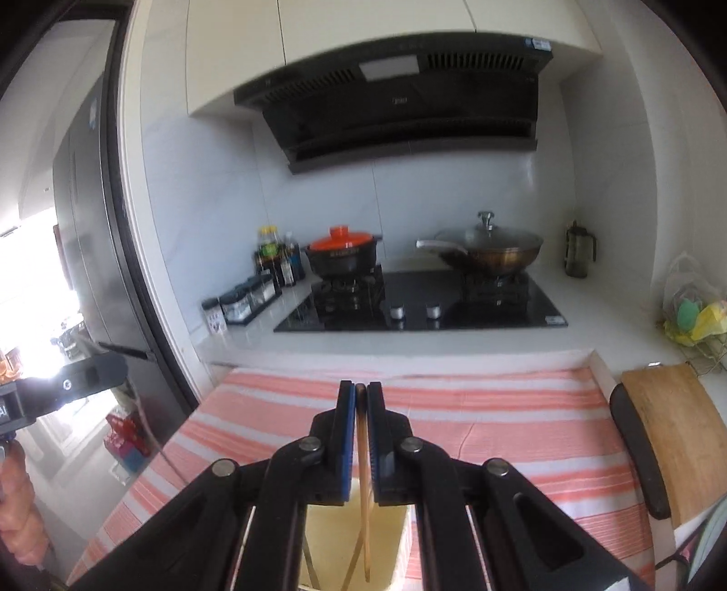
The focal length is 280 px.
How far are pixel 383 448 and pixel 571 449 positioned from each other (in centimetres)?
43.1

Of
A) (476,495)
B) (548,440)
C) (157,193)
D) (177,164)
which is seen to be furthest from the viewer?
(177,164)

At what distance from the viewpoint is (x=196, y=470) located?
388mm

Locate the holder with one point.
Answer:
(327, 542)

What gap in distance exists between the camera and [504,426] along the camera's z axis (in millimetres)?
396

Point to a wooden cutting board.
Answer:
[672,433]

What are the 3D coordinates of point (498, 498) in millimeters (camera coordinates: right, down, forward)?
(40, 53, 60)

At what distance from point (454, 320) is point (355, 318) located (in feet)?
0.82

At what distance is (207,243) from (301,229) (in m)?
0.42

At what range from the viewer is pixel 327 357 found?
0.60 metres

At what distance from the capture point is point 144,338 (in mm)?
726

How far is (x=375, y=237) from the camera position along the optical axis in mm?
794

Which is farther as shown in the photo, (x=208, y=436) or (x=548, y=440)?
(x=208, y=436)

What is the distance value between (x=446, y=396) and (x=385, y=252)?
0.69 meters

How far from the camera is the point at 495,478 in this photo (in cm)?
6.8

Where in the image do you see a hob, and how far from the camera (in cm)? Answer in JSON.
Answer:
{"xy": [422, 310], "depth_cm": 71.1}

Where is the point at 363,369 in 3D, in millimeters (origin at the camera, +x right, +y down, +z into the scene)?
(10, 118, 586)

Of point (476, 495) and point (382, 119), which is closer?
point (476, 495)

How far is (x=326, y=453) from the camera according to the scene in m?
0.08

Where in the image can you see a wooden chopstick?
[363,501]

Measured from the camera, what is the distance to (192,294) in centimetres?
73.0
